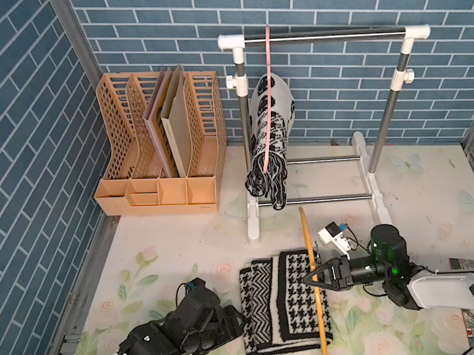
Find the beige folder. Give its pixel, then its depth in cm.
(176, 125), 89.6 cm
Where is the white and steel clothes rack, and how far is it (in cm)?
(376, 196), 105.2 cm
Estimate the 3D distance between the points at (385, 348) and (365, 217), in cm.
36.0
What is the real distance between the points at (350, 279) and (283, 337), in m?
0.210
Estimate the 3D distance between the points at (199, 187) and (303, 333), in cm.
49.5
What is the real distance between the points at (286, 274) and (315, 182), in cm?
35.0
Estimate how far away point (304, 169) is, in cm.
116.0
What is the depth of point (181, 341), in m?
0.609
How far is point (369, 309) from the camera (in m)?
0.878
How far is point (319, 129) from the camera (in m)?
1.226
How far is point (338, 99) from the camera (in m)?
1.126
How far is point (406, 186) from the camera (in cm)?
113.8
